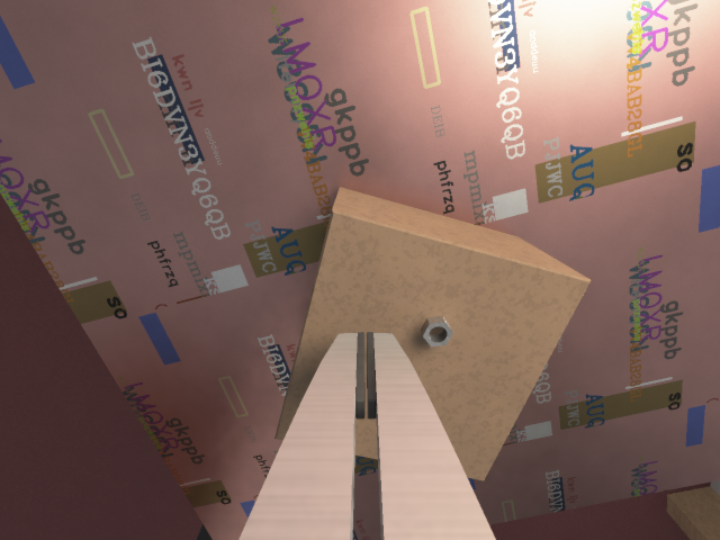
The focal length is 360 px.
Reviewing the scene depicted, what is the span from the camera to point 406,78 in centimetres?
16.1

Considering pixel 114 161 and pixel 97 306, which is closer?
pixel 114 161

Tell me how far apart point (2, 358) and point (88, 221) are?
1568 millimetres

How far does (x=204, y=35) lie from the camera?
0.506 ft

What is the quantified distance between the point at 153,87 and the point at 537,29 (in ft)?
0.566

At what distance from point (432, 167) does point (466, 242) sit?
0.198 ft

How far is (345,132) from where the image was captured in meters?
0.168

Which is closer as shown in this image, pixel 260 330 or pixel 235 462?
pixel 260 330

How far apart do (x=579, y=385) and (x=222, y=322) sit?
0.219 meters

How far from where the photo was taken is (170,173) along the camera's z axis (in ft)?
0.571

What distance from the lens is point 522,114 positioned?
6.56 inches

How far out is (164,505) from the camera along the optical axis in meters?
1.493

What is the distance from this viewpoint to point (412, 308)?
0.131 metres

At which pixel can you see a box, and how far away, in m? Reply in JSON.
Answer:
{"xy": [449, 281], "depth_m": 0.127}

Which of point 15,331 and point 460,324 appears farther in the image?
point 15,331

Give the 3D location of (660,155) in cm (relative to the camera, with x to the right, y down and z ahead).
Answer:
(14.7, -5.6, 17.4)

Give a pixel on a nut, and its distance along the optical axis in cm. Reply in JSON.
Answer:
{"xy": [440, 336], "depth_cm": 13.2}

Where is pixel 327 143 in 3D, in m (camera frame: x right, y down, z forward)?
(-0.015, -0.061, 0.170)

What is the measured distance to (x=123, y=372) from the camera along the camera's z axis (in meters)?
0.213
